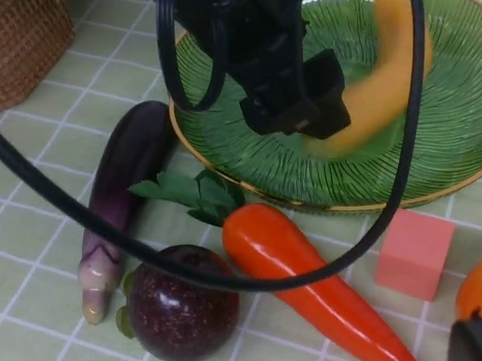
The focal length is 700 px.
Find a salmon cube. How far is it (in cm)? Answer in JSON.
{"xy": [415, 253], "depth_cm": 39.3}
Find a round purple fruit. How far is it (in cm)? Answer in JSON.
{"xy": [181, 304], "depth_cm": 35.9}
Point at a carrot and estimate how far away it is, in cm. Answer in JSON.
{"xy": [347, 316], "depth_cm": 38.3}
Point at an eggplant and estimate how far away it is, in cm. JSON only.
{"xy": [121, 174], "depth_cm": 44.2}
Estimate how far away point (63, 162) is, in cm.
50.2
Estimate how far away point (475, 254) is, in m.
0.43
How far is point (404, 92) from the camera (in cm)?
45.2
